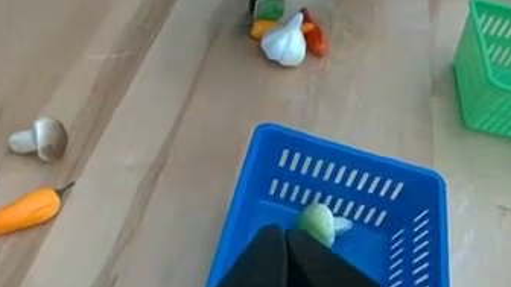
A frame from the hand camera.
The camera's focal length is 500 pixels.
For my depth test, please say which of the garlic bulb at (283,41) and the orange carrot at (37,207) is the farther object. My answer is the garlic bulb.
The blue basket is how far from the camera in cm? 29.9 centimeters, roughly.
how far between the garlic bulb at (283,41) and the blue basket at (303,170)
Give it in cm. They're about 13.6 centimeters apart.
How much is the width of the mushroom at (43,140) in cm? That'd be about 3.2 centimeters.
Please check if the garlic bulb at (283,41)'s width goes beyond 6.7 centimeters. Write 1 for yes and 0 for no. 0
